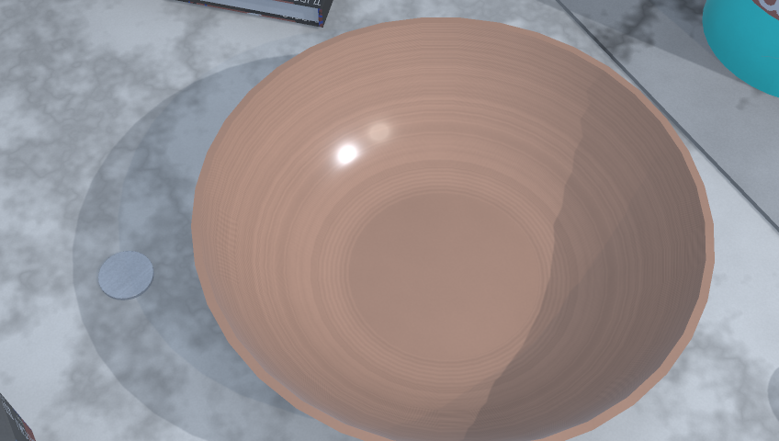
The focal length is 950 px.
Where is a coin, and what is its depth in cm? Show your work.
Pixel: (126, 275)
Edge pixels: (101, 288), (151, 263)
Span in pixels = √((151 − 101)² + (288 − 263)²) = 56 px
Actual span ≈ 2.1 cm
Depth = focal length × actual span / span in pixels = 950 × 2.1 / 56 = 35.6 cm
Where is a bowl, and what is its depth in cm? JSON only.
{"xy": [453, 234], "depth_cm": 38.4}
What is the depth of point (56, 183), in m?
0.399
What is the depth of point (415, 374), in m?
0.350
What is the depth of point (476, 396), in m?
0.341
